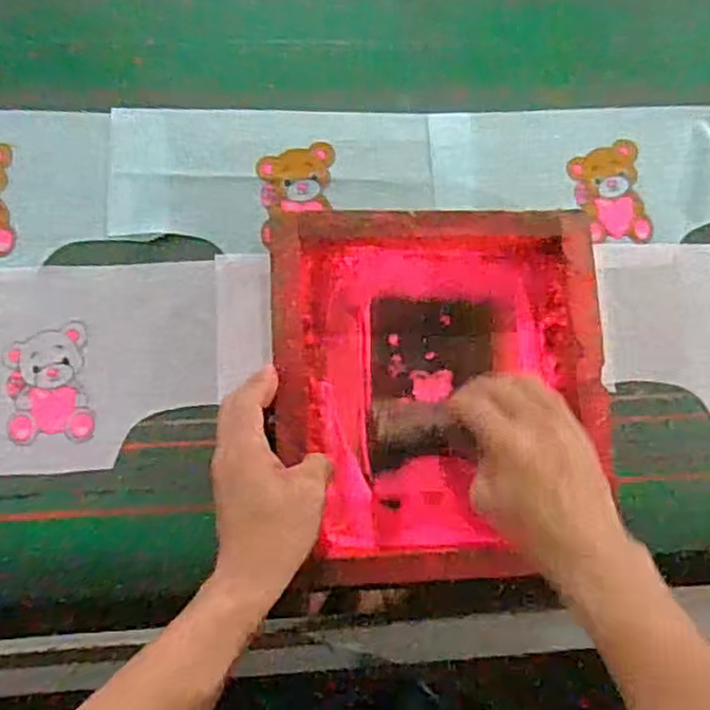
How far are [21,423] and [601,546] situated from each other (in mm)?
409

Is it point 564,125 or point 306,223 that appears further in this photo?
point 564,125

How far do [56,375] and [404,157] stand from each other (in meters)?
0.321

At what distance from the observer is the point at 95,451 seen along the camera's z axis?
537mm

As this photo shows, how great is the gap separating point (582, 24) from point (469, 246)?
1.563 feet

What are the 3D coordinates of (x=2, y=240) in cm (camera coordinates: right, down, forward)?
(-26.9, -8.8, 55.2)

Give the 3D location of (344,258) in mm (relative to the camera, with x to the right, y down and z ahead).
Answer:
(-8, -73, 546)

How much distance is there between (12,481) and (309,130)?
1.144ft

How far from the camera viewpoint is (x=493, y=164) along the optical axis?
1.949 ft

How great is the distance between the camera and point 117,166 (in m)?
0.566

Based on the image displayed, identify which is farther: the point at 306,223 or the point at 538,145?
the point at 538,145

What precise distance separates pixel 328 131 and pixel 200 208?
0.392 feet

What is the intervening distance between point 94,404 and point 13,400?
5.7cm

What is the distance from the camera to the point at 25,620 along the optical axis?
1.683ft

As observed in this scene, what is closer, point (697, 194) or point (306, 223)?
point (306, 223)

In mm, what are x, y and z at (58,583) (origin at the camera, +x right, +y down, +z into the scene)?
(-214, 165, 521)

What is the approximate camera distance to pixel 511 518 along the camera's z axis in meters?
0.437

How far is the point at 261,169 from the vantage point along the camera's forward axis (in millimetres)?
573

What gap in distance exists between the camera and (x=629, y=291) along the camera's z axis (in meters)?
0.583

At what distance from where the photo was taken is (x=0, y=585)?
514mm

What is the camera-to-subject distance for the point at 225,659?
42.1 cm
